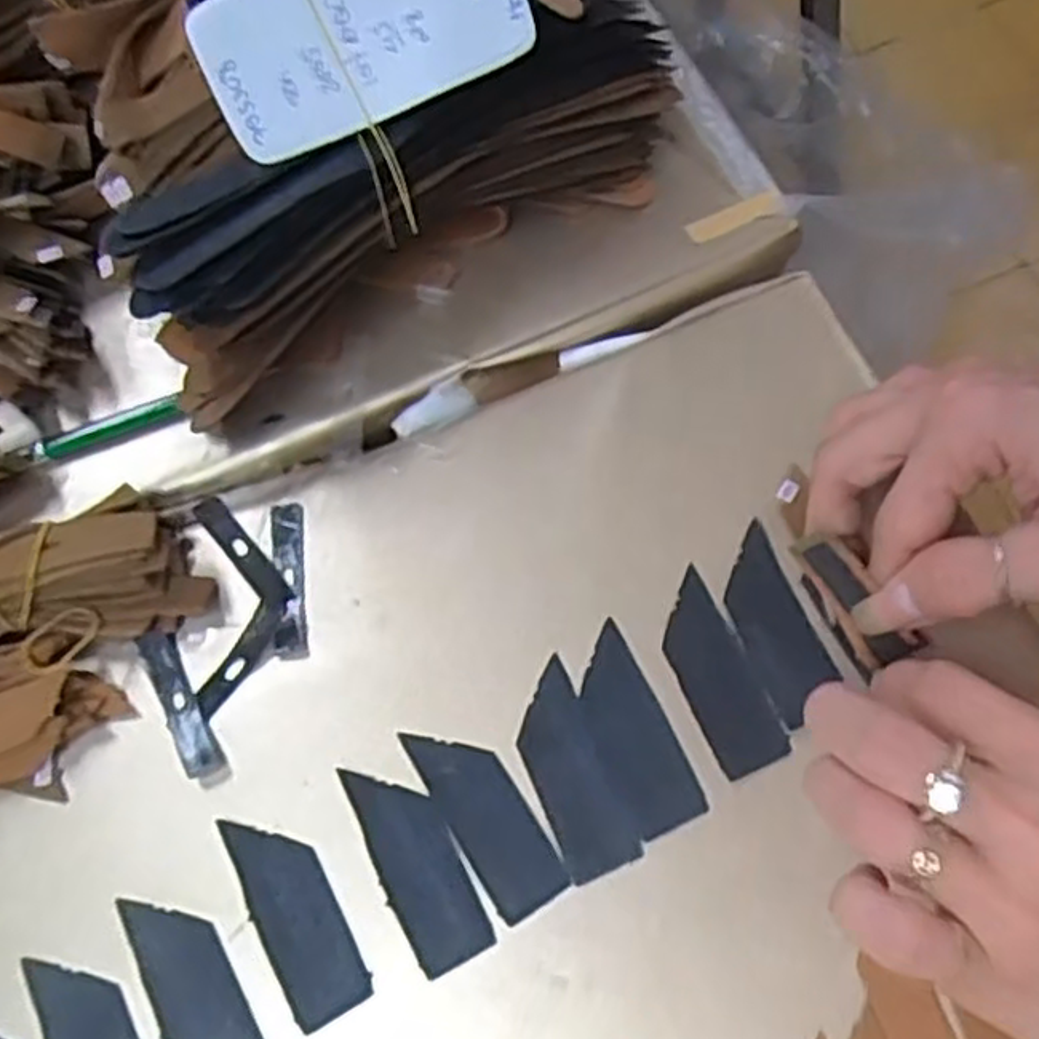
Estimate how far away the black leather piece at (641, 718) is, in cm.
31.7
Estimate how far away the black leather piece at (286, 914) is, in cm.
30.0
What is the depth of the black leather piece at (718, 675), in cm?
32.1
